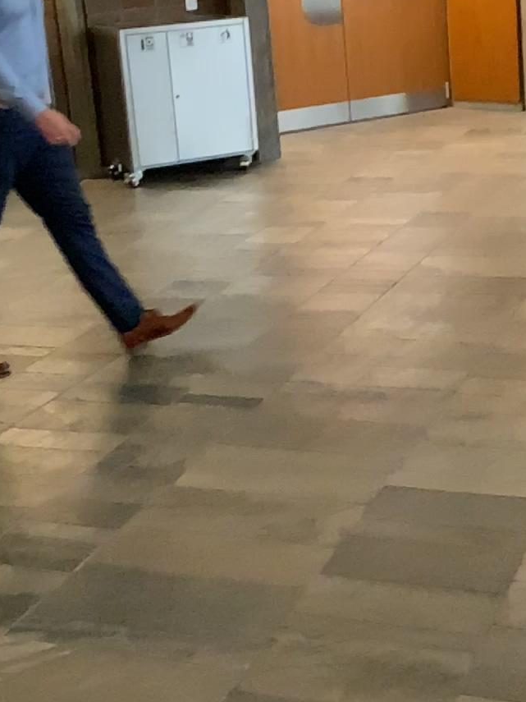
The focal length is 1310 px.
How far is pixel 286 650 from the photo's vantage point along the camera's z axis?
9.40 feet

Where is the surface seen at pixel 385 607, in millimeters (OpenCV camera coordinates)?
(276, 575, 2995)

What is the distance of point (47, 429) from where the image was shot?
427 cm

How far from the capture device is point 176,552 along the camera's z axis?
336 centimetres

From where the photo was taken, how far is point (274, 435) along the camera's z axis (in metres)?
4.03

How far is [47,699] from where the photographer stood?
2770mm

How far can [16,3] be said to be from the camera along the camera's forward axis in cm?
438

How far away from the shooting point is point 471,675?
270 centimetres

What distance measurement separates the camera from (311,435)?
4.00 meters

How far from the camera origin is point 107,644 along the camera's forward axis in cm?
296
